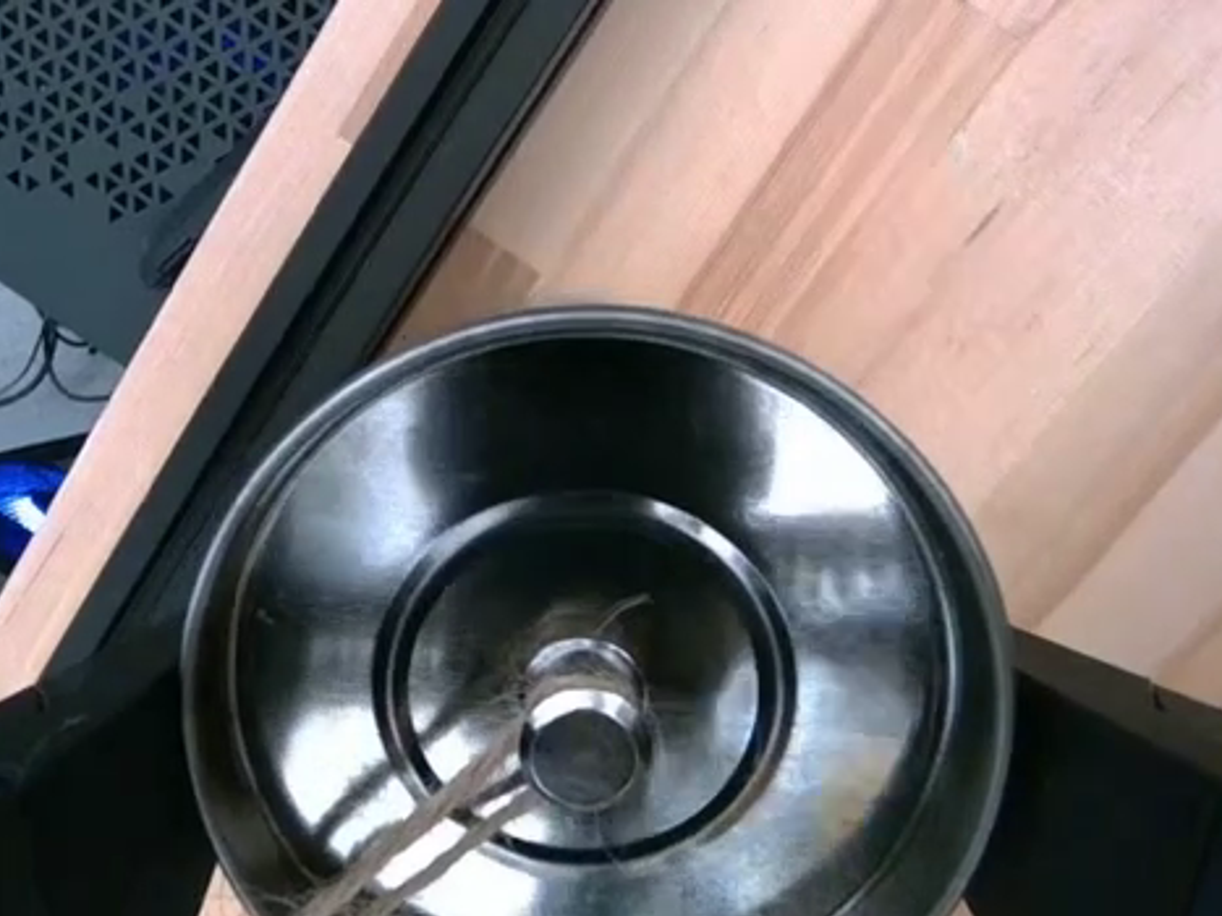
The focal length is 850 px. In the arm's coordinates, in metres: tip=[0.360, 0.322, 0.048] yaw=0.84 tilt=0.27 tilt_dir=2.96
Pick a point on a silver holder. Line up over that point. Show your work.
Silver holder: at (584, 752)
Spot straight below the gripper: (572, 626)
Error right in the image ~ 0.003 m
Error up in the image ~ -0.002 m
Image right, in the arm's axes = (cos(yaw), sin(yaw)) = (cos(0.84), sin(0.84)) = (0.667, 0.745)
Image up, in the arm's axes = (-sin(yaw), cos(yaw)) = (-0.745, 0.667)
Move = error right * image right + error up * image up = 0.003 * (0.667, 0.745) + (-0.002) * (-0.745, 0.667) = (0.003, 0.001) m
Target = tip + move = (0.360, 0.322) + (0.003, 0.001) = (0.363, 0.323) m
Length of the move = sqrt(0.003**2 + 0.001**2) = 0.003 m
Lined up to begin with (within 0.02 m)? 0.003 < 0.02, so yes
